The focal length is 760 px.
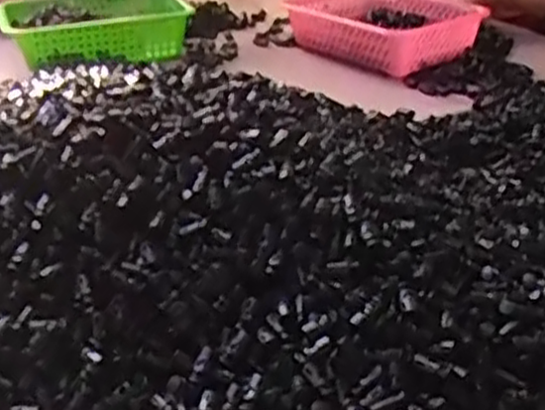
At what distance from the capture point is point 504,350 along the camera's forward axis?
0.546 m

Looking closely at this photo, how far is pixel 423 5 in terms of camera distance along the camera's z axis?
1217 mm

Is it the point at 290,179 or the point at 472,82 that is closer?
the point at 290,179

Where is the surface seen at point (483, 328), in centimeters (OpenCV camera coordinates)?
(15.7, 9.2, 56.3)

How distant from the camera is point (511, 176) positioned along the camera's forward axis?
2.826ft

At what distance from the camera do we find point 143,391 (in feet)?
1.843

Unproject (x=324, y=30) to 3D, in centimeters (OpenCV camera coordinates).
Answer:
(8.4, -28.1, 121.7)

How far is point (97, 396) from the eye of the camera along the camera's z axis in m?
0.557

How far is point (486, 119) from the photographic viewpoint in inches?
38.30

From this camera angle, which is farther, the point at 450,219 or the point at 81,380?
the point at 450,219

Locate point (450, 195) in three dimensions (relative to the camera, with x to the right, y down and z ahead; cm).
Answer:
(17.4, -1.0, 73.8)

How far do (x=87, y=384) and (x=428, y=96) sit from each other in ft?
2.319

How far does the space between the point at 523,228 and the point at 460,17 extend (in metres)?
0.519

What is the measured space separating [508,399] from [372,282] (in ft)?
0.415

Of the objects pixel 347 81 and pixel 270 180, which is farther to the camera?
pixel 347 81

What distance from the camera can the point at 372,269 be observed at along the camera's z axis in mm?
576

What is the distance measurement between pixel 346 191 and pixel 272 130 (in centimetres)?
10.7

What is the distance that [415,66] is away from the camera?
1134 millimetres

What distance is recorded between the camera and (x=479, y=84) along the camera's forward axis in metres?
1.098

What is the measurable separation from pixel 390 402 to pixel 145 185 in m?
0.274

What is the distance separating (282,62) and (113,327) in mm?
781

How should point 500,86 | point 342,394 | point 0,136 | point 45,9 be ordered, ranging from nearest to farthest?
point 342,394
point 0,136
point 500,86
point 45,9

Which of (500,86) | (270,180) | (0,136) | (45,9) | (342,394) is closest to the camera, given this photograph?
(342,394)
